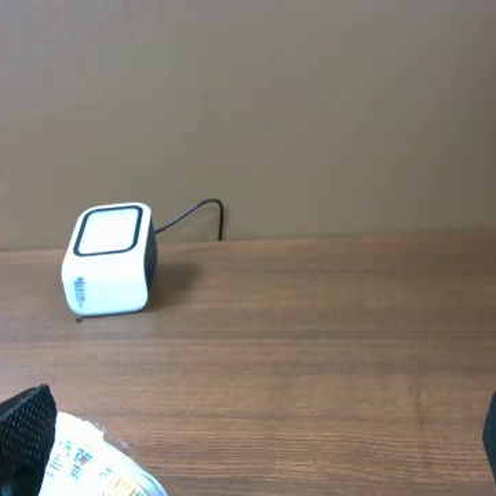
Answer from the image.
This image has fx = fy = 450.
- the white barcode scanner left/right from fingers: left 6.7 inches
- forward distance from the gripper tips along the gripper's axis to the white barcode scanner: 13.8 inches
